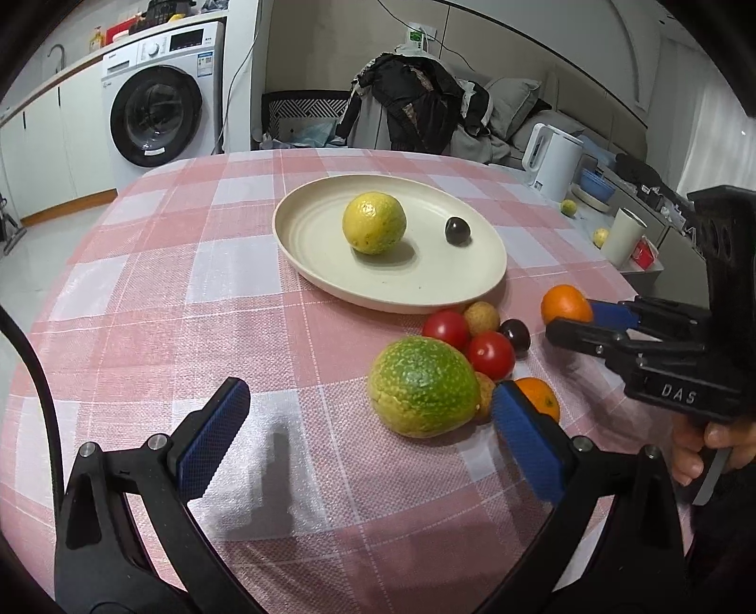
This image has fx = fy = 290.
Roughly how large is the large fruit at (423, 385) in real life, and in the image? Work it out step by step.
Actual span ~ 4.6 cm
Endpoints: (372, 406), (470, 366)
Span in the image = sqrt((470 - 372)**2 + (406 - 366)**2) = 106 px
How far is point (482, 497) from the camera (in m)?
0.11
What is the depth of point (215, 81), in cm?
81.5
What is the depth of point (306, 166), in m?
0.38
